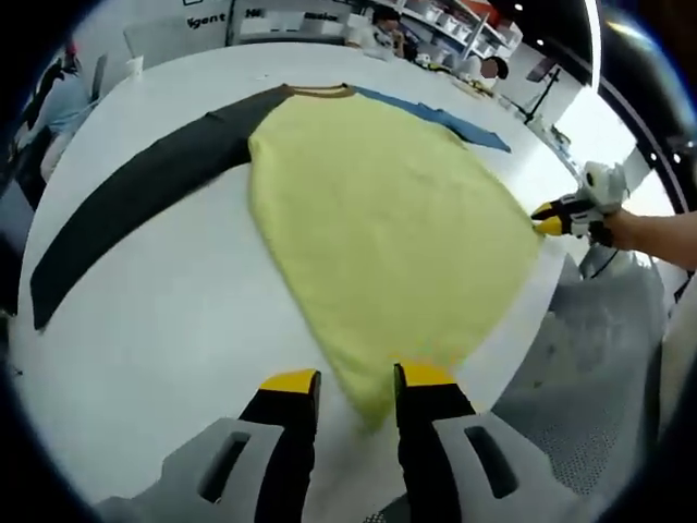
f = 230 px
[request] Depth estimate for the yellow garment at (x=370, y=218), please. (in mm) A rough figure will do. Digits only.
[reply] 186
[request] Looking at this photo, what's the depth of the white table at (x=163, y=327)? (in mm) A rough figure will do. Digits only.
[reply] 104
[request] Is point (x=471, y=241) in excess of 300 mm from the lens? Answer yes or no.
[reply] no
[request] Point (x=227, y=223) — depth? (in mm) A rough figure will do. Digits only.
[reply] 151
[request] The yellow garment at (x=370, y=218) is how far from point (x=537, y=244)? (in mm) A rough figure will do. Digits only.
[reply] 266
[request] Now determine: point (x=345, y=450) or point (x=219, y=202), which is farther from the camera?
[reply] point (x=219, y=202)
